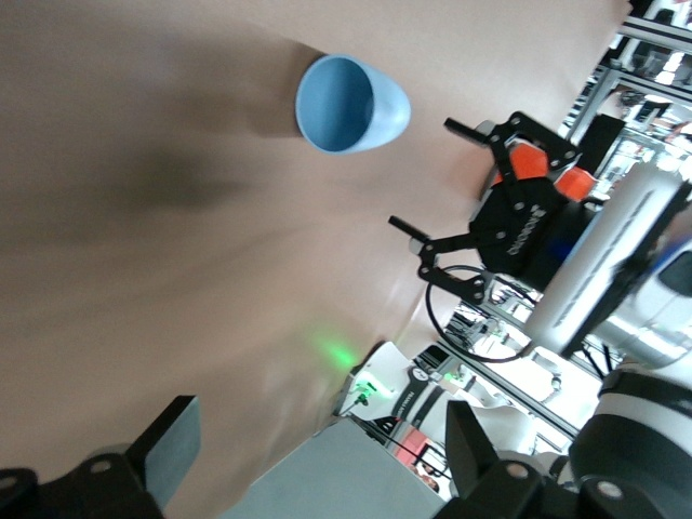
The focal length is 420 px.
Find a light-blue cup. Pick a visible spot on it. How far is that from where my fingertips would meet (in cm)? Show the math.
Where the fingertips would meet: pixel (323, 422), depth ~ 16.4 cm
Light-blue cup: pixel (351, 108), depth ~ 40.6 cm
Ahead = object depth - fingertip depth = 40.6 - 16.4 = 24.2 cm
Right of the fingertips ~ 1.3 cm
Down from the fingertips ~ -21.3 cm
Total distance = sqrt(ahead**2 + right**2 + down**2) = sqrt(24.2**2 + 1.3**2 + (-21.3)**2) = 32.3 cm
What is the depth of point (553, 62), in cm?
89.4
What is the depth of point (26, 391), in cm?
29.6
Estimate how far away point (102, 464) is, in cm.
10.5
